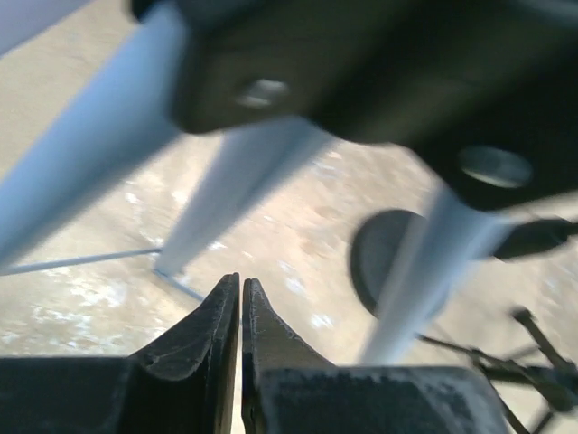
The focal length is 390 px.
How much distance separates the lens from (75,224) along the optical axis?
26.9 centimetres

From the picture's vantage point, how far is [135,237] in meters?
0.284

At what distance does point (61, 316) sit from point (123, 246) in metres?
0.062

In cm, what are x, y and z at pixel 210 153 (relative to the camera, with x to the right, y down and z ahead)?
(-6.7, -5.4, 32.8)

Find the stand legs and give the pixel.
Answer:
(234,194)

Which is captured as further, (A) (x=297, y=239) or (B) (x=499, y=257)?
(A) (x=297, y=239)

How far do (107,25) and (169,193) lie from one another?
0.156 metres

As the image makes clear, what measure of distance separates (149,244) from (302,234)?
0.130 metres

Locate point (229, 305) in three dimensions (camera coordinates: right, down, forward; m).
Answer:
(-0.017, 0.024, 0.107)

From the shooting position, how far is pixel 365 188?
0.386 metres

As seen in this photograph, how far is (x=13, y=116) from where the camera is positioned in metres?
0.270

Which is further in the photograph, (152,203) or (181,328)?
(152,203)

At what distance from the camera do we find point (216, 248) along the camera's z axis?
0.307 m

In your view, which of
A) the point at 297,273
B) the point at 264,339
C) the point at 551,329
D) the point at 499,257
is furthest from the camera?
the point at 551,329

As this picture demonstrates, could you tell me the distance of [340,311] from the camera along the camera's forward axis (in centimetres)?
34.0

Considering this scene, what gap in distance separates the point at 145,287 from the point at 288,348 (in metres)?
0.227

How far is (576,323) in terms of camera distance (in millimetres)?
459

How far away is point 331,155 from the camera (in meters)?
0.380
